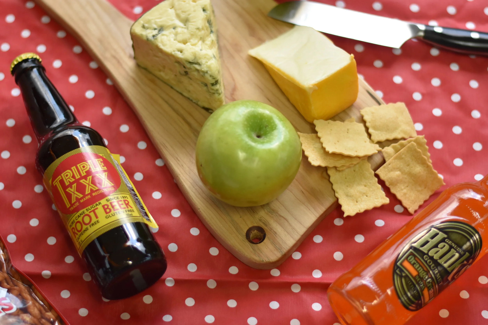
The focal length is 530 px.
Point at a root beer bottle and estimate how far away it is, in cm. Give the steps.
Position in the image: (89, 189)
Edges: (20, 55), (141, 289)
Span in the image = sqrt((141 - 20)**2 + (289 - 55)**2) = 263 px
Real span ~ 21.6 cm
Depth = focal length * real span / span in the image = 530 * 21.6 / 263 = 43.5 cm
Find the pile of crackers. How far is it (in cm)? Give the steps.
Position in the image: (355, 154)
Edges: (299, 135), (443, 182)
Span in the image = sqrt((443 - 299)**2 + (182 - 135)**2) = 151 px
Real span ~ 14.5 cm
Depth = focal length * real span / span in the image = 530 * 14.5 / 151 = 50.9 cm
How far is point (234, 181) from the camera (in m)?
0.439
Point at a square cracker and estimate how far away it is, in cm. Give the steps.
Position in the image: (410, 177)
Edges: (396, 153), (424, 201)
Span in the image = sqrt((424 - 396)**2 + (201 - 153)**2) = 56 px
Real span ~ 5.3 cm
Depth = focal length * real span / span in the image = 530 * 5.3 / 56 = 50.2 cm
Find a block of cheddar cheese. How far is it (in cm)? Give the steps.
Position in the image: (310, 71)
Edges: (270, 40), (351, 104)
Span in the image = sqrt((351 - 270)**2 + (104 - 40)**2) = 103 px
Real span ~ 9.8 cm
Depth = focal length * real span / span in the image = 530 * 9.8 / 103 = 50.4 cm
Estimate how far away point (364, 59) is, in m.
0.569
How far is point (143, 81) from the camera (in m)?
0.525
